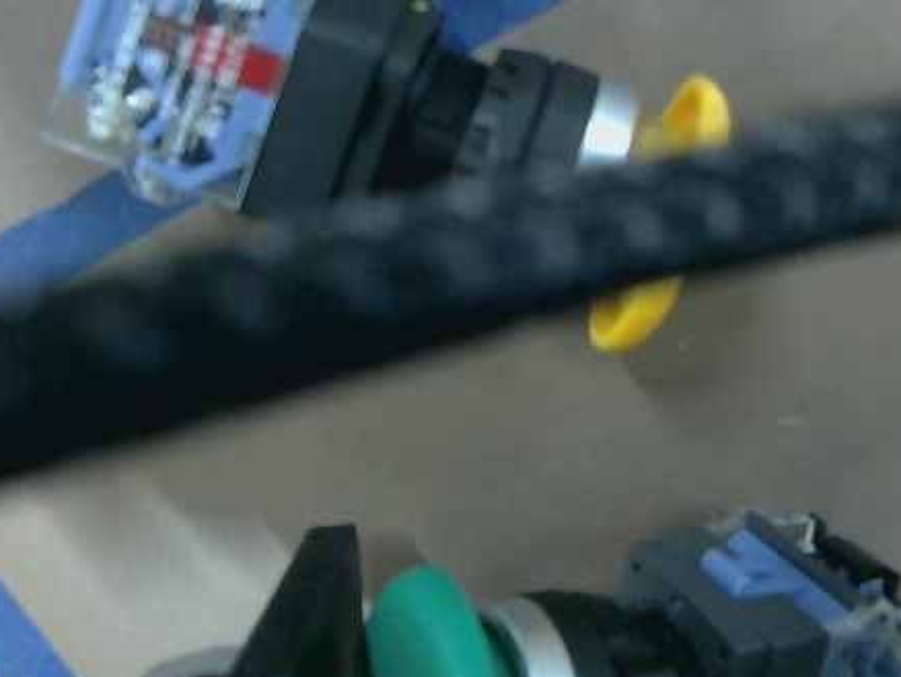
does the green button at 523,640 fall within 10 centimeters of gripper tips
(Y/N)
Y
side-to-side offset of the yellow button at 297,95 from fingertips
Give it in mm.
left 43 millimeters
